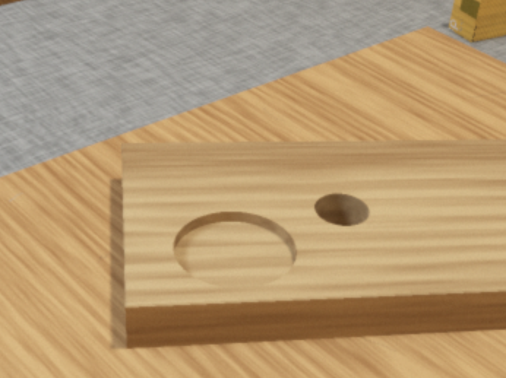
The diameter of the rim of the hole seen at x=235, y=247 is 4 cm.
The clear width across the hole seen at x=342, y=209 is 2 cm.
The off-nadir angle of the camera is 55°.
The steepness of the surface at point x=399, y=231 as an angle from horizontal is 0°.
